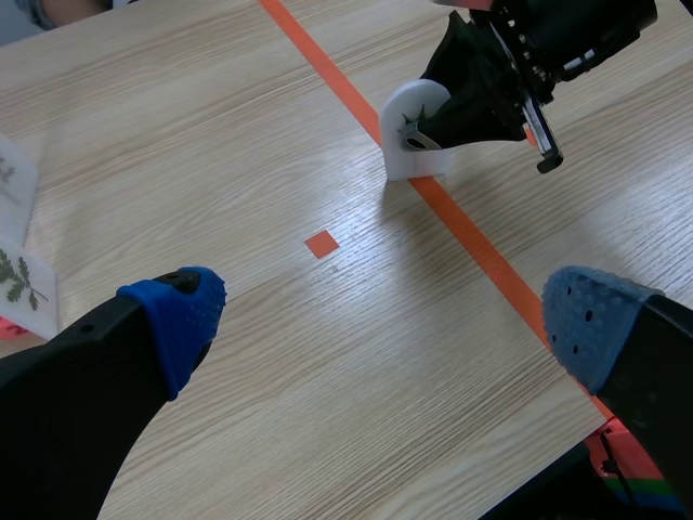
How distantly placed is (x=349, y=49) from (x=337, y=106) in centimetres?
8.0

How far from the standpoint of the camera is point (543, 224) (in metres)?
0.336

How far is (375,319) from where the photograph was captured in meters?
0.308

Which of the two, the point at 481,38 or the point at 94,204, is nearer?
the point at 481,38

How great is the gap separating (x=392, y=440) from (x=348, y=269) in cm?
12.6

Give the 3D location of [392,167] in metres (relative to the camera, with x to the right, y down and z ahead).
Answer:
(0.034, -0.082, 0.346)

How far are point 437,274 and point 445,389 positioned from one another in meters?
0.085

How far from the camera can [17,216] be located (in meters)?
0.336

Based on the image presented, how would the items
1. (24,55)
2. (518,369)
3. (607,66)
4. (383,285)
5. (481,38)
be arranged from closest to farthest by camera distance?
1. (481,38)
2. (518,369)
3. (383,285)
4. (607,66)
5. (24,55)

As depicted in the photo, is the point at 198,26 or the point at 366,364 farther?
the point at 198,26

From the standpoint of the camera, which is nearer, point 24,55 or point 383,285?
point 383,285

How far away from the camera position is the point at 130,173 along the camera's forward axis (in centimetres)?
37.4

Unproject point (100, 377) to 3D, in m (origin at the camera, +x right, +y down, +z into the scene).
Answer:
(-0.043, 0.019, 0.073)

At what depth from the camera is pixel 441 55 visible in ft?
0.945

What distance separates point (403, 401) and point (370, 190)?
0.172 meters

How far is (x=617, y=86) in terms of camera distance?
15.67 inches

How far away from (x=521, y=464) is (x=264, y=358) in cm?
18.0

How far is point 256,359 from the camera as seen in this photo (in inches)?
11.75

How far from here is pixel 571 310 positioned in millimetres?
98

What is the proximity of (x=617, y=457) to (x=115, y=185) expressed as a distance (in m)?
0.431

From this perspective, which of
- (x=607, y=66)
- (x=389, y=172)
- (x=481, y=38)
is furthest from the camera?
(x=607, y=66)

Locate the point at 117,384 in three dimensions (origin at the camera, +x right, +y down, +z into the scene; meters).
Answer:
(-0.043, 0.021, 0.077)

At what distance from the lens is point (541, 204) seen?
345 millimetres
